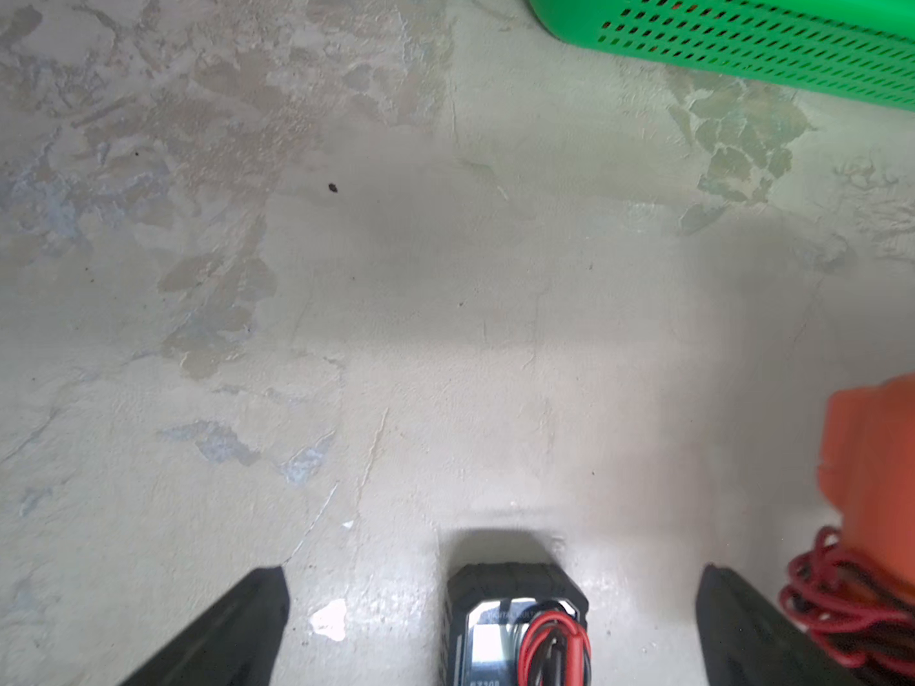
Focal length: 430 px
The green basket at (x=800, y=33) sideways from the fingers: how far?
right 14.1 cm
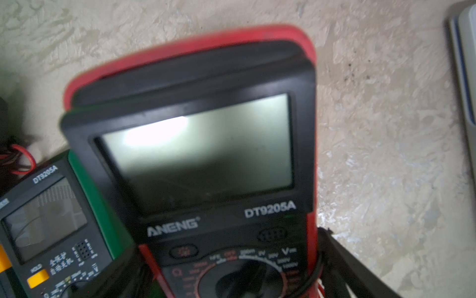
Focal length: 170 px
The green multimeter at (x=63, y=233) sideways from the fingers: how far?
left 12.3 cm
